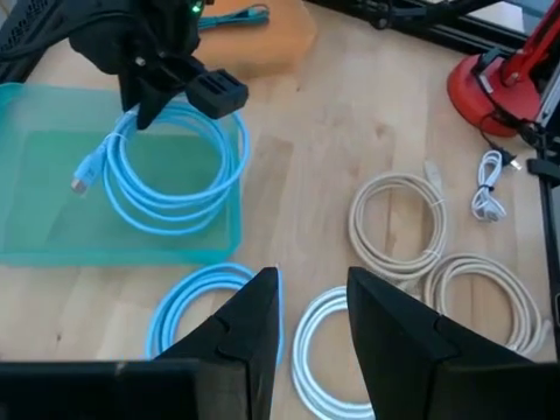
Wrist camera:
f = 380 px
(1) What's the distance to pixel [18, 41] from the camera position, in millimeters? Format: JSON
Solution: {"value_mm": 483}
(2) Depth estimate for the tray at [5, 251], please. Use millimeters. Format: JSON
Solution: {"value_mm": 382}
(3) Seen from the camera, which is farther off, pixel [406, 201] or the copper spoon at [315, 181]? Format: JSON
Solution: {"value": null}
